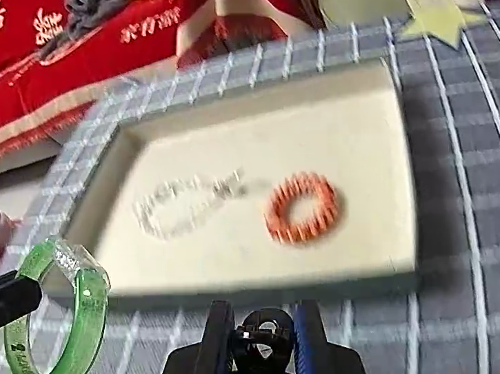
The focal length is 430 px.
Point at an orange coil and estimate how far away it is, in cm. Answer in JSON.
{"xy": [307, 183], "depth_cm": 30.7}
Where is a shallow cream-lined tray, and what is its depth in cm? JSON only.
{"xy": [334, 124], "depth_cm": 35.6}
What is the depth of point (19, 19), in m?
1.647
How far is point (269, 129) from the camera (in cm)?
38.6
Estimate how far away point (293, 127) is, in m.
0.375
